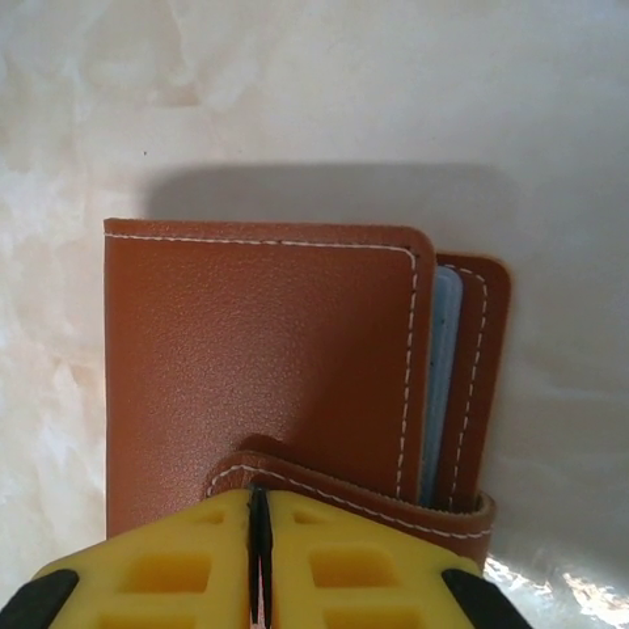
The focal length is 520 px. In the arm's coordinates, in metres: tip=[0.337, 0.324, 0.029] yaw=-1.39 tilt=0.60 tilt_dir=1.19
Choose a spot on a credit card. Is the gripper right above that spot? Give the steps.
Credit card: pixel (443, 380)
Spot straight below the gripper: (308, 474)
Gap right in the picture ≈ 0.028 m
Gap up in the picture ≈ 0.026 m
Picture right, in the arm's axes = (cos(yaw), sin(yaw)) = (cos(-1.39), sin(-1.39)) = (0.180, -0.984)
Picture up, in the arm's axes = (-sin(yaw), cos(yaw)) = (0.984, 0.180)
Move = gap right * picture right + gap up * picture up = 0.028 * (0.180, -0.984) + 0.026 * (0.984, 0.180) = (0.031, -0.023) m
Goal = tip + move = (0.337, 0.324) + (0.031, -0.023) = (0.368, 0.301) m
Distance to move = sqrt(0.031^2 + (-0.023)^2) = 0.039 m
Lined up (within 0.02 m)? 0.039 >= 0.02, so no
